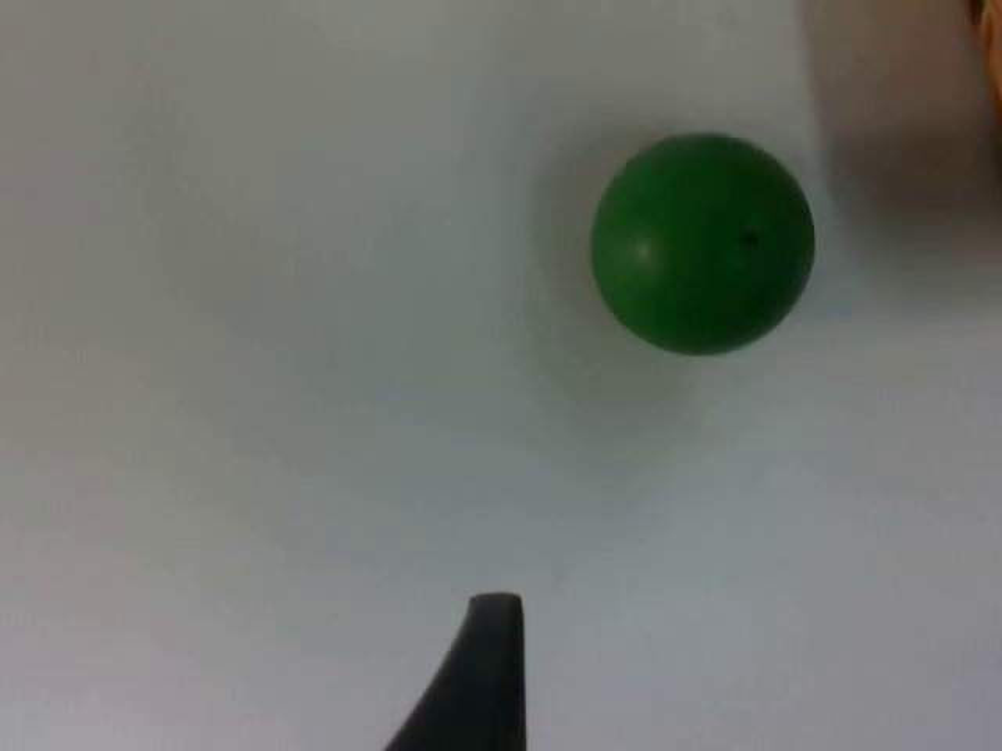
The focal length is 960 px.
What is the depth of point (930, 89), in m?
0.222
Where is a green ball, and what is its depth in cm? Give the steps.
Pixel: (705, 243)
Endpoints: (589, 244), (814, 244)
Size in pixels = 814 - 589 = 225 px
Physical size ≈ 4.3 cm
Depth = focal length · physical size / size in pixels = 960 · 4.3 / 225 = 18.3 cm
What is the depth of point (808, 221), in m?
0.185
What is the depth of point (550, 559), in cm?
22.2
